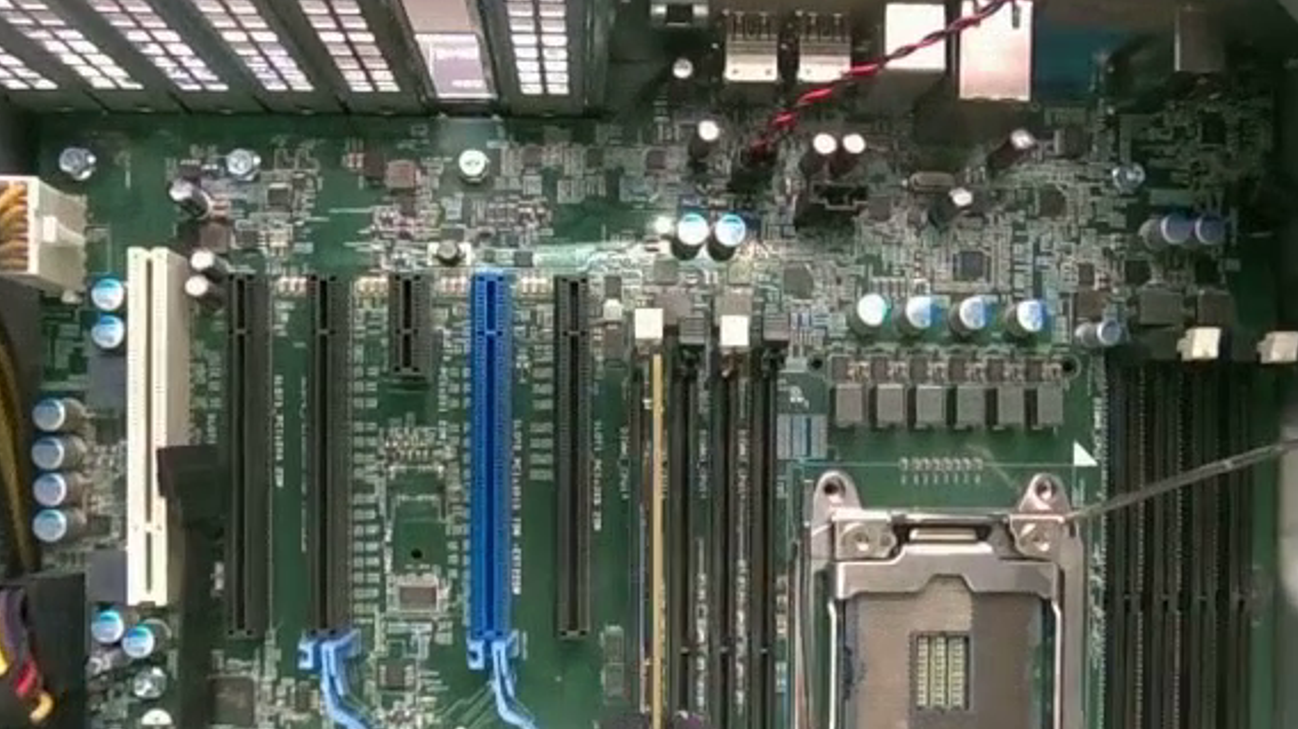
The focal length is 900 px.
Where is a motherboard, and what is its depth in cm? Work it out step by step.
Location: (615, 433)
Endpoints: (40, 535), (1264, 501)
Size in the image = √((1264 − 40)² + (535 − 501)²) = 1224 px
Actual size ≈ 31.7 cm
Depth = focal length × actual size / size in the image = 900 × 31.7 / 1224 = 23.3 cm
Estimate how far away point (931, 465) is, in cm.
23.5
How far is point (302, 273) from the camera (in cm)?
23.0
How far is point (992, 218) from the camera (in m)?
0.236
